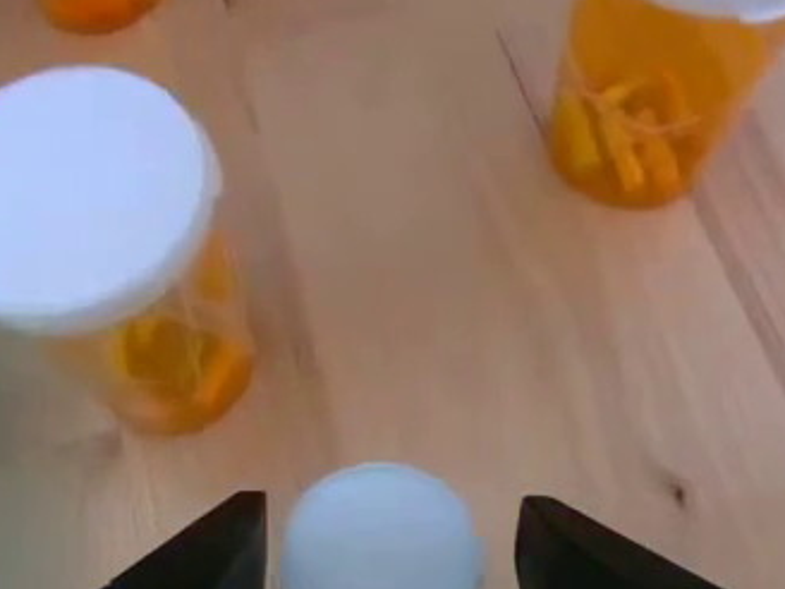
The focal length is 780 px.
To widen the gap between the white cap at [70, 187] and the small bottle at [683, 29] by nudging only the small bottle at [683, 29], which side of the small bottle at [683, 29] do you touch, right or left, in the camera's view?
left

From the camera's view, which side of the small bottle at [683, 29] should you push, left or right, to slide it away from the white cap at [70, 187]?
left

